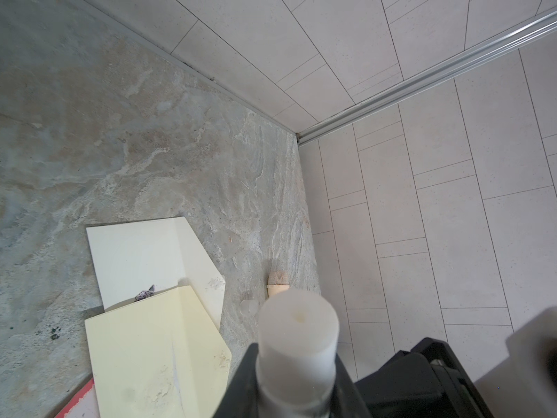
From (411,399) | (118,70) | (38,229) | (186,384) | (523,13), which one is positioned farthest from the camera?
(523,13)

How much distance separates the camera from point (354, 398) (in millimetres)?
64

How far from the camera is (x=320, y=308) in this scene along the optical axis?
67 millimetres

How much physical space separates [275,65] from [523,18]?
52.1cm

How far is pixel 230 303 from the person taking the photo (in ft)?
1.385

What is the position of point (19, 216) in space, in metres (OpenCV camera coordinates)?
(-0.257, 0.007, 0.241)

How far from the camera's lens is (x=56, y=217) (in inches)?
10.38

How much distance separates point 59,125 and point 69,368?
9.87 inches

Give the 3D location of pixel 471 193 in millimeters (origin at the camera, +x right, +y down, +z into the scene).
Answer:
(475, -33, 557)

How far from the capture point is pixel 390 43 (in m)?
0.508

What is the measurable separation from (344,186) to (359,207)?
82 millimetres

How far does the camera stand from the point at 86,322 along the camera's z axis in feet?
0.826

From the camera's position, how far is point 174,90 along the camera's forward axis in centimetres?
42.7

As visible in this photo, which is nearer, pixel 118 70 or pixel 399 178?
pixel 118 70

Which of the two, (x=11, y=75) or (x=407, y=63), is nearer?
(x=11, y=75)

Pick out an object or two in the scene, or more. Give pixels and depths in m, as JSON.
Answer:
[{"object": "off-white cream paper envelope", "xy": [137, 257], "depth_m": 0.317}]

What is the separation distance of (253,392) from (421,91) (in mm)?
770

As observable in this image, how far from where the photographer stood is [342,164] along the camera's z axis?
75.3 centimetres
